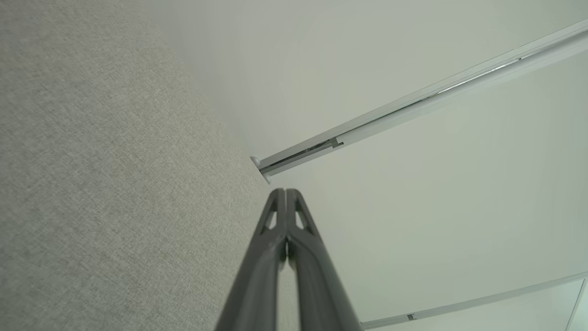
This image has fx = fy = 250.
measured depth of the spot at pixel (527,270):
1038 mm.
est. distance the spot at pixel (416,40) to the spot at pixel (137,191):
705 mm.
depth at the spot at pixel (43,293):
118 mm.
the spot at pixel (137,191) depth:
194 mm.
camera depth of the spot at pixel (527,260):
1007 mm.
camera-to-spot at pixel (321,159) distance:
808 mm.
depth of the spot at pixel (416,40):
636 mm.
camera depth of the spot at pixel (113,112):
204 mm.
